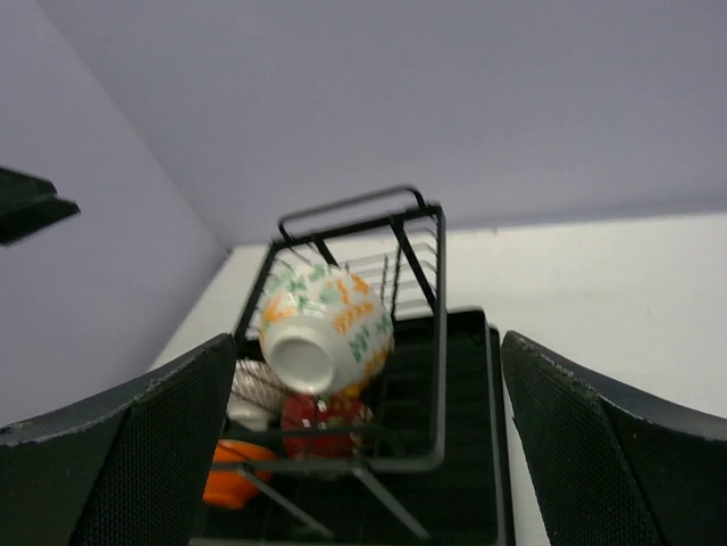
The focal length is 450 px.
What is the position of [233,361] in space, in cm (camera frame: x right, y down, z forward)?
(-4.6, 2.7, 14.8)

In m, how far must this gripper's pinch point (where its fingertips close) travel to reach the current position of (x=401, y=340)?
0.540

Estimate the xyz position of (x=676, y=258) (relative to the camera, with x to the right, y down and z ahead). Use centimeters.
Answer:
(43.8, -3.0, 63.6)

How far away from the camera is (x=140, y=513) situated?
0.285 feet

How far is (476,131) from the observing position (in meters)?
0.714

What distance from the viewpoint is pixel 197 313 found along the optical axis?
0.999m

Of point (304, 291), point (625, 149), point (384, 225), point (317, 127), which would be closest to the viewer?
point (304, 291)

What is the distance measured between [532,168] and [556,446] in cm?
69.9

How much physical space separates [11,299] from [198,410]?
2.783 ft

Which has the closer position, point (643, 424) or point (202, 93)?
point (643, 424)

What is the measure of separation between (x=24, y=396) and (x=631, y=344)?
0.958 meters

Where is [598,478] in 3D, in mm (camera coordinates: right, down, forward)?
(44, 39, 86)

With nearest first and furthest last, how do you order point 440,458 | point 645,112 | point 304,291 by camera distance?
point 440,458 → point 304,291 → point 645,112

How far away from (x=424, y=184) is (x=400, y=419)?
0.430m

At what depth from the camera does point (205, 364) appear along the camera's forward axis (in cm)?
12.2

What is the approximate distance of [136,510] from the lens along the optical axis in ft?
0.280

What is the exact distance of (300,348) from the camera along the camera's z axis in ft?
1.098

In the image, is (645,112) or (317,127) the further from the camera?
(317,127)

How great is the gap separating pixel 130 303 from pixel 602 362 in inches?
34.91

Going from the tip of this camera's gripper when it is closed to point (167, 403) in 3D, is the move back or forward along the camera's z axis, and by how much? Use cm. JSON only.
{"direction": "back", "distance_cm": 5.1}

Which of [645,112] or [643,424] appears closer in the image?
[643,424]

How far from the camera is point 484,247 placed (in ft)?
2.634

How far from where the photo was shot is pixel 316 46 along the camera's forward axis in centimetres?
69.3

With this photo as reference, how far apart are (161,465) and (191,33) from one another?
2.734ft

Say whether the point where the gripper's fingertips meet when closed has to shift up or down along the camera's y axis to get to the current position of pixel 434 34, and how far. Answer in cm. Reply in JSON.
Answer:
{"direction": "up", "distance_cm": 36.4}

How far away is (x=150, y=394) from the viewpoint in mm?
93

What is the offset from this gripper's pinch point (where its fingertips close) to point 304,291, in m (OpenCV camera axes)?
(-0.050, -0.009, 0.195)
